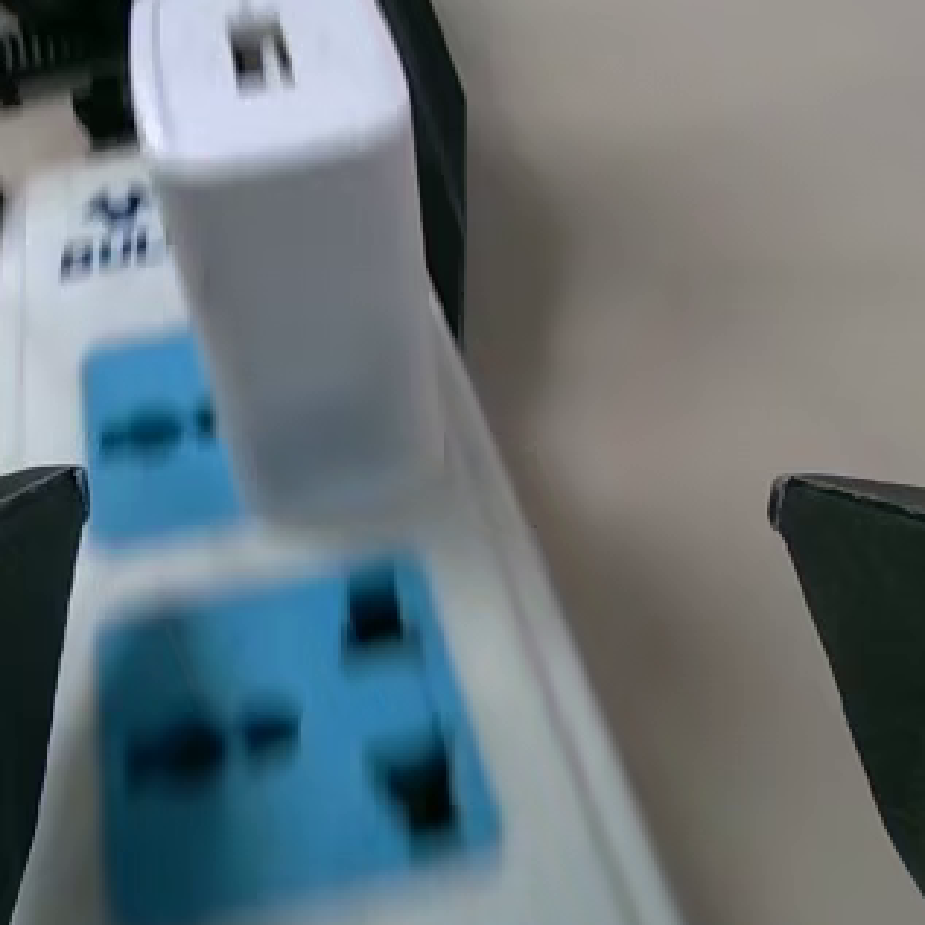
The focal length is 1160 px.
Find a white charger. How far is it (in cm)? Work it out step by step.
Location: (269, 86)
Edge pixels: (173, 253), (417, 210)
Apparent span = sqrt((417 - 173)^2 + (253 - 210)^2) = 248 px
True span ≈ 2.4 cm
Distance from the camera = focal length * true span / apparent span = 1160 * 2.4 / 248 = 11.2 cm
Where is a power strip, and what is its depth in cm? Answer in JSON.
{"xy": [255, 678], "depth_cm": 11.2}
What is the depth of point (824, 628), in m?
0.096
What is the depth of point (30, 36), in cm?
20.5
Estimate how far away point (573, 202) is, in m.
0.212
